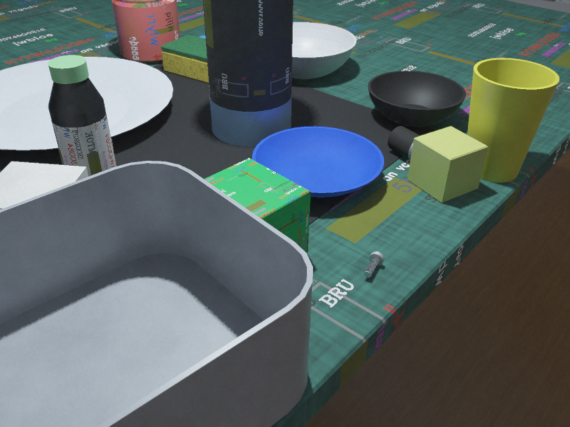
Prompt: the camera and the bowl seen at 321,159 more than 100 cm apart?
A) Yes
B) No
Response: B)

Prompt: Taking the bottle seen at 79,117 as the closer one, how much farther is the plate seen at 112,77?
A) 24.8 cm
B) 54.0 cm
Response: A)

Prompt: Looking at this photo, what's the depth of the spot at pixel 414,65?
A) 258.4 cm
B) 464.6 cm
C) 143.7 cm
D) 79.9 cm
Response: D)

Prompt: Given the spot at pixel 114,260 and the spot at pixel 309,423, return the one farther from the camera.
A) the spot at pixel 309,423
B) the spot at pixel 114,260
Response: A)

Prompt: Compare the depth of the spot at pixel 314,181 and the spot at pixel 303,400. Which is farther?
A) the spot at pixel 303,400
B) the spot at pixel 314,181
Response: B)

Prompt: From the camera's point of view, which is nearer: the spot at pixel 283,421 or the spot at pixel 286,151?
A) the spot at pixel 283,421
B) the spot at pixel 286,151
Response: A)

